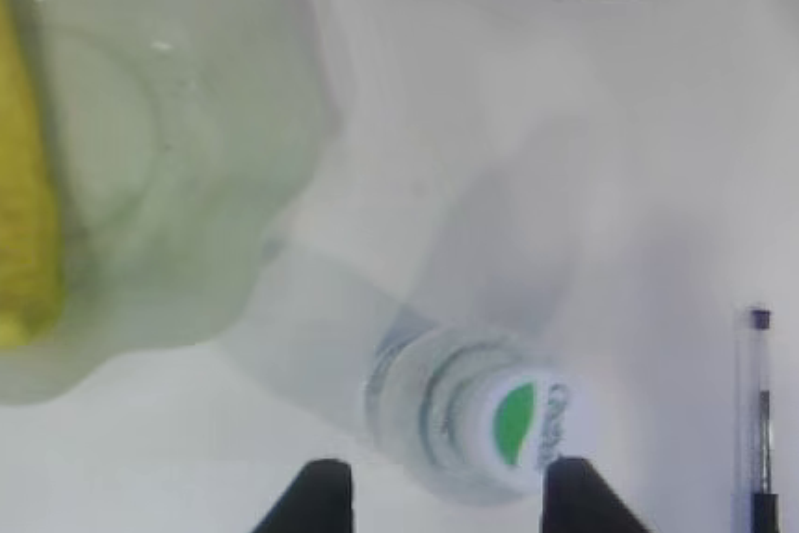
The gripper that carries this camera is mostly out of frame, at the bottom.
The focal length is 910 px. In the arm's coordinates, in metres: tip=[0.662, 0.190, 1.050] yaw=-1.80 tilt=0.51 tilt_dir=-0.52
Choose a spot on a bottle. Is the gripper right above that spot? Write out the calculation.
Bottle: pixel (467, 409)
Where the gripper would land: (338, 434)
Gap right in the image ≈ 0.024 m
Gap up in the image ≈ 0.014 m
Image right, in the arm's axes = (cos(yaw), sin(yaw)) = (cos(-1.80), sin(-1.80)) = (-0.227, -0.974)
Image up, in the arm's axes = (-sin(yaw), cos(yaw)) = (0.974, -0.227)
Move = gap right · image right + gap up · image up = 0.024 · (-0.227, -0.974) + 0.014 · (0.974, -0.227) = (0.008, -0.027) m
Goal = tip + move = (0.662, 0.190) + (0.008, -0.027) = (0.670, 0.163) m
Length of the move = √(0.008² + (-0.027)²) = 0.028 m
Lined up (within 0.02 m)? 0.028 ≥ 0.02, so no
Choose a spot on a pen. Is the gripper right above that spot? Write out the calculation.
Pen: pixel (764, 502)
Where the gripper would land: (338, 434)
Gap right in the image ≈ 0.189 m
Gap up in the image ≈ -0.028 m
Image right, in the arm's axes = (cos(yaw), sin(yaw)) = (cos(-1.80), sin(-1.80)) = (-0.227, -0.974)
Image up, in the arm's axes = (-sin(yaw), cos(yaw)) = (0.974, -0.227)
Move = gap right · image right + gap up · image up = 0.189 · (-0.227, -0.974) + (-0.028) · (0.974, -0.227) = (-0.070, -0.178) m
Goal = tip + move = (0.662, 0.190) + (-0.070, -0.178) = (0.592, 0.012) m
Length of the move = √((-0.070)² + (-0.178)²) = 0.191 m
Lined up (within 0.02 m)? 0.191 ≥ 0.02, so no
